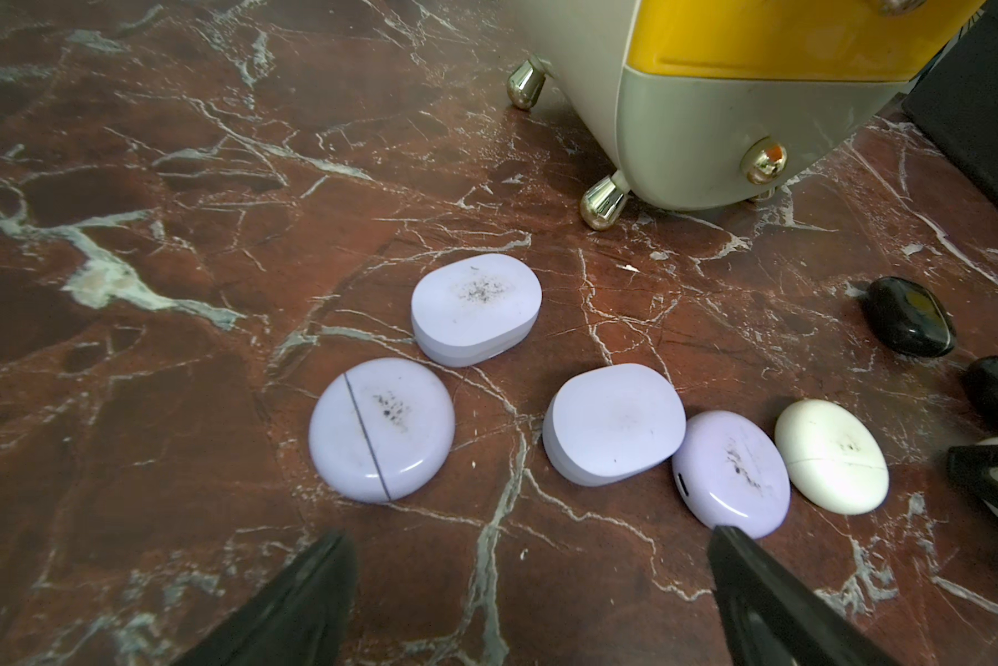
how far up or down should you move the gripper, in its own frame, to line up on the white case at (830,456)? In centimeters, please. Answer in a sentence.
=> The up/down offset of the white case at (830,456) from the tool axis, in the gripper's frame, is 3.5 centimeters down.
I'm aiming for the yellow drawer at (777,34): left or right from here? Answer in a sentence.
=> The yellow drawer at (777,34) is positioned to the gripper's right.
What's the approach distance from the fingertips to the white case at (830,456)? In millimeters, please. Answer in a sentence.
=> Along the gripper's pointing direction, the white case at (830,456) lies ahead of the fingertips by 63 millimeters.
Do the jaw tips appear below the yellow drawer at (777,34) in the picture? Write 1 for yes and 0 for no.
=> 1.
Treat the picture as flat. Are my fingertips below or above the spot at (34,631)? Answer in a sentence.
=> The fingertips appear above the spot at (34,631) in the picture.
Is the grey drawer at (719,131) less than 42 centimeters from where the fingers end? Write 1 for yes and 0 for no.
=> 1
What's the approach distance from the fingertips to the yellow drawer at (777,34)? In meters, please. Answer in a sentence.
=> Projected onto the approach axis, the distance from the fingertips to the yellow drawer at (777,34) comes to 0.127 meters.
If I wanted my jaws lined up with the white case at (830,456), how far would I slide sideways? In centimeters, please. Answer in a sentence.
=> The left-right offset of the white case at (830,456) with respect to the end effector is 13.4 centimeters to the right.
